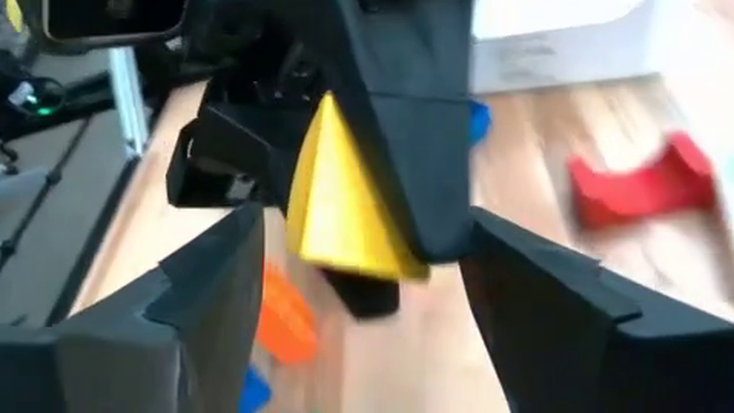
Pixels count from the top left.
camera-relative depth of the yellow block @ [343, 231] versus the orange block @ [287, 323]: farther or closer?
closer
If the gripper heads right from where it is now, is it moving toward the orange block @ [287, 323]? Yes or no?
No
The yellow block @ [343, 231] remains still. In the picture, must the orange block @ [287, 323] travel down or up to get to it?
up
